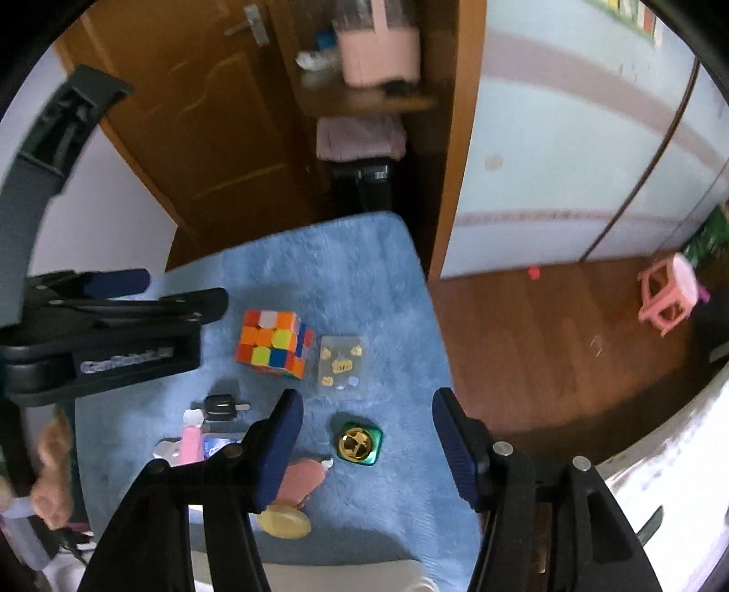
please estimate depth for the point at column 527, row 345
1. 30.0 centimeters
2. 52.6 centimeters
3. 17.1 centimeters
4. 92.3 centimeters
4.
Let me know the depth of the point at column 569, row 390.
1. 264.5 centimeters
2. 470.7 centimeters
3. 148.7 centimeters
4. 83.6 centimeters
4.
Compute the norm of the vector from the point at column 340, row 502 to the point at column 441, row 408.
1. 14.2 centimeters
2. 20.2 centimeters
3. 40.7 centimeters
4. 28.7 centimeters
2.
